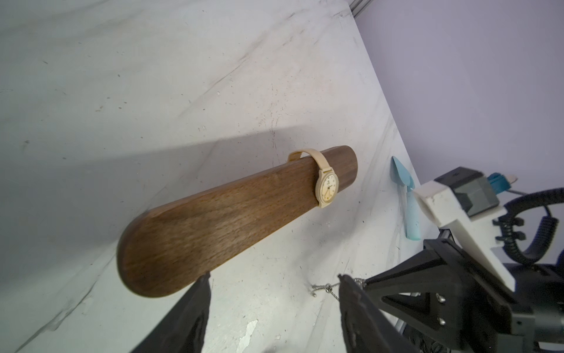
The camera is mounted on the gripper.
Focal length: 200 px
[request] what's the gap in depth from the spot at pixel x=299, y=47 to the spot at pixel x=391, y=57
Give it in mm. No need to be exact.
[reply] The spot at pixel x=391, y=57 is 215 mm farther back.
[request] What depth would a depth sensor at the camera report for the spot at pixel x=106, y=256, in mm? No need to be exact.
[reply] Around 163 mm.
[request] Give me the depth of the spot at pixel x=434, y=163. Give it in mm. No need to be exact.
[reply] I'd estimate 599 mm.
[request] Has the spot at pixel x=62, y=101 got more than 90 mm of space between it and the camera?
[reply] Yes.
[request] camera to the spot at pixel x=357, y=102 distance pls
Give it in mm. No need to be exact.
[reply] It's roughly 486 mm from the lens.
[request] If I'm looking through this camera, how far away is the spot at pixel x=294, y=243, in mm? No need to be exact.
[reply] I'd estimate 273 mm.
